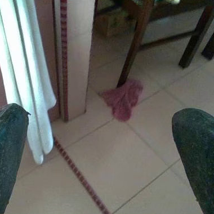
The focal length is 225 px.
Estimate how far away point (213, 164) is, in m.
0.070
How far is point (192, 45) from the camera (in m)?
1.143
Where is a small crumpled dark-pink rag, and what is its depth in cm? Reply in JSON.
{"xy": [123, 97], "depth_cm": 110.4}
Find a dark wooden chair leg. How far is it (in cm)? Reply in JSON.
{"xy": [138, 31], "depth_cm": 84.5}
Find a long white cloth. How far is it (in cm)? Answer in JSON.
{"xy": [19, 65], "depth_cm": 48.8}
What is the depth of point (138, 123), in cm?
102.3
